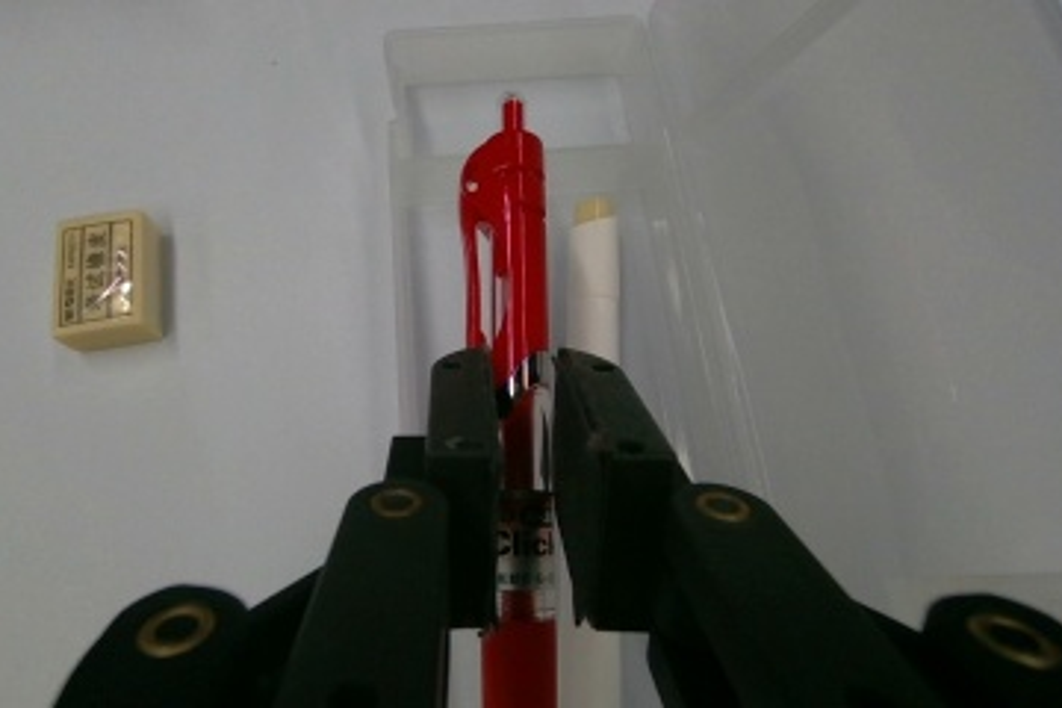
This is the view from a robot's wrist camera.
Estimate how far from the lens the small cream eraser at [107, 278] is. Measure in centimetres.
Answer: 15.8 centimetres
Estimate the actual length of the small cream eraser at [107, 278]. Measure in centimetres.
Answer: 3.4 centimetres
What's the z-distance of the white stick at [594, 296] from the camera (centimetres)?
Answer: 15.8 centimetres
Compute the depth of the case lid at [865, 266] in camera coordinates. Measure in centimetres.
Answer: 17.1 centimetres
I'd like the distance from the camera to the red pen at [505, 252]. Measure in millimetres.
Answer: 94 millimetres
